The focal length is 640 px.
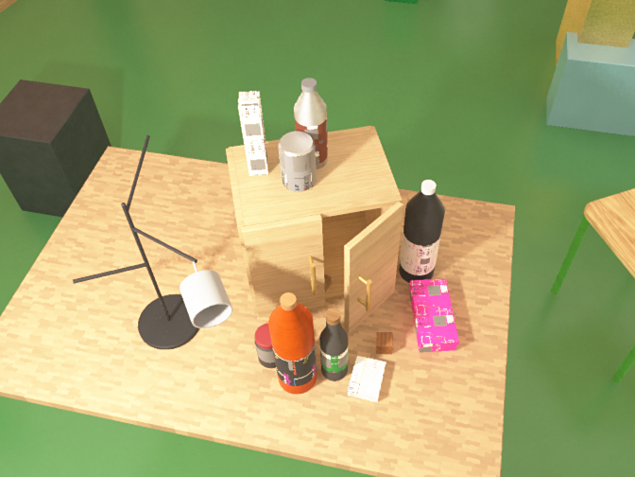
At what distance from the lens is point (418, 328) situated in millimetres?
1466

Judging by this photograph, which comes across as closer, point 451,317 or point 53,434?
point 451,317

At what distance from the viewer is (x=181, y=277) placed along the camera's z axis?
162.7cm

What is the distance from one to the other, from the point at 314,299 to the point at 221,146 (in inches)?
61.48

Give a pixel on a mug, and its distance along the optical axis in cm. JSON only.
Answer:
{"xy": [203, 296], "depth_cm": 118.9}

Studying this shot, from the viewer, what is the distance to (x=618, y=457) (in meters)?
1.972

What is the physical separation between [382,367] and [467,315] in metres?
0.261

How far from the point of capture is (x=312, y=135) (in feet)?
4.325

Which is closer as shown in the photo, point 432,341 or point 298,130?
point 298,130

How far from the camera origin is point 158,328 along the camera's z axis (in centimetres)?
151.9

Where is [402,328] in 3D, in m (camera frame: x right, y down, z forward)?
(0.200, 0.213, 1.512)

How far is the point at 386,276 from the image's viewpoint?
1476 millimetres

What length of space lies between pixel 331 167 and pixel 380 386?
1.606 feet

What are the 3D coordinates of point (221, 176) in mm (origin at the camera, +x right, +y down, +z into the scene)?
(-275, -178, 1849)

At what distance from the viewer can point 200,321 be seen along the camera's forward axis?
123.6 cm

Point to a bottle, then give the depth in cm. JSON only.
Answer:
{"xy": [293, 345], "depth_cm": 125.1}

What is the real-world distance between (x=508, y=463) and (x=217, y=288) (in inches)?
49.08

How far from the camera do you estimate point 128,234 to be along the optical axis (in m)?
1.724

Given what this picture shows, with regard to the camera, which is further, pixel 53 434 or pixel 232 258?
pixel 53 434
